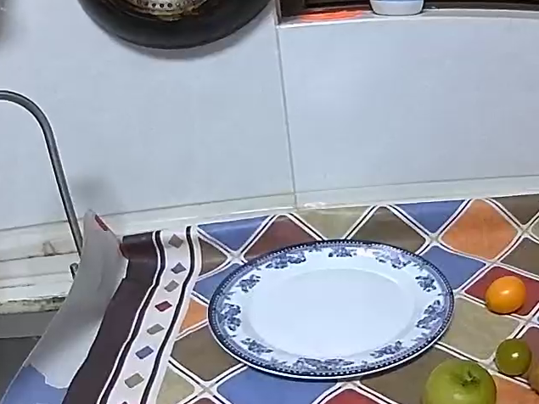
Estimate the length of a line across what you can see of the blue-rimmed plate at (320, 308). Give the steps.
Physical span ≈ 21.7 cm
Edge pixels: (209, 309), (452, 309)
Span in the image = 452 - 209 = 243 px
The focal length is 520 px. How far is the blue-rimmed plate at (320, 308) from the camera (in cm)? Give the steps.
Depth = focal length · physical span / span in the image = 520 · 21.7 / 243 = 46.4 cm
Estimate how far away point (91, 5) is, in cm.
45.3
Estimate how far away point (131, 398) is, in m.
0.39
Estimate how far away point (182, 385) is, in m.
0.40
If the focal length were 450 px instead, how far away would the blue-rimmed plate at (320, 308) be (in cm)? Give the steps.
Depth = focal length · physical span / span in the image = 450 · 21.7 / 243 = 40.2 cm
